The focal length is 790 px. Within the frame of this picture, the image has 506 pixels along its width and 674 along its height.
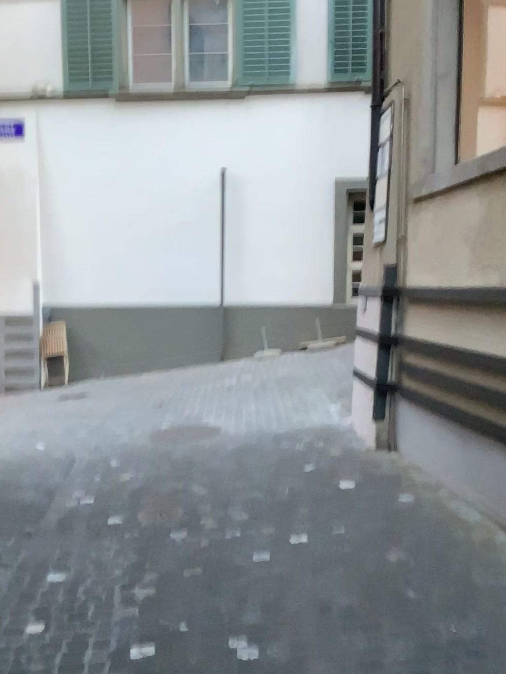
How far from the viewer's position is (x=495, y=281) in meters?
4.22

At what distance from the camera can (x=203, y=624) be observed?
132 inches

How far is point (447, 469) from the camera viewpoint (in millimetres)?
4963

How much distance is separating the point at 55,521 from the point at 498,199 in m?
3.20

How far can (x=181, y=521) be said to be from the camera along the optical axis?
4830 mm

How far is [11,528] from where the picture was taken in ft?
15.5

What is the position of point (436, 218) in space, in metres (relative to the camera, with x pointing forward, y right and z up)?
(5.07, 1.15, 0.75)

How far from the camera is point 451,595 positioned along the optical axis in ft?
11.6

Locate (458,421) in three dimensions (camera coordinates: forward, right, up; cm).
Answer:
(476, 123, -51)

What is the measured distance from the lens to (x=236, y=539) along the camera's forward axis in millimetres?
4462

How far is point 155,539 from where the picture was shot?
14.8ft

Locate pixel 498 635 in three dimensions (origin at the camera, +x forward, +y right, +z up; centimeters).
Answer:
(312, 98, -119)

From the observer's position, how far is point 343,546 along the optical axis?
4245mm
